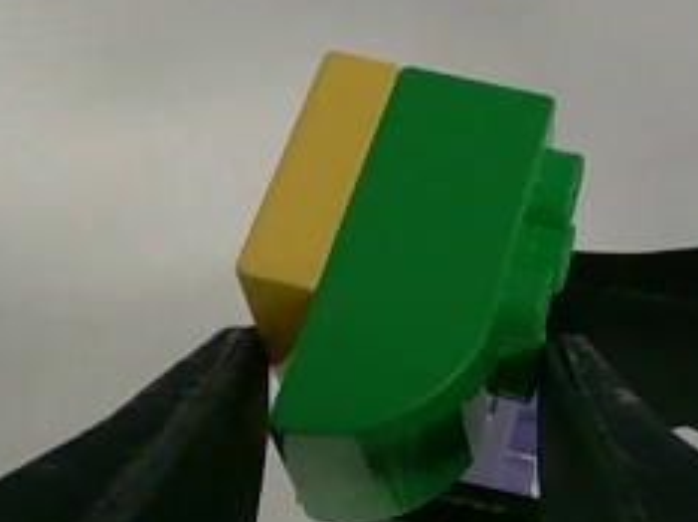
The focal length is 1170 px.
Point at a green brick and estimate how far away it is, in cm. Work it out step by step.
Position in the image: (428, 272)
Endpoints: (356, 520), (517, 89)
Apparent size = √((517 - 356)² + (520 - 89)²) = 460 px
True size ≈ 5.5 cm
Distance = focal length × true size / apparent size = 1170 × 5.5 / 460 = 14.0 cm
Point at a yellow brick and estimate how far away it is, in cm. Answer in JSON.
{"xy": [314, 195], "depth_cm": 13.2}
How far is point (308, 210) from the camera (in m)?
0.131
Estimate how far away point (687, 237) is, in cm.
64.0
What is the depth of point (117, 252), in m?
0.309
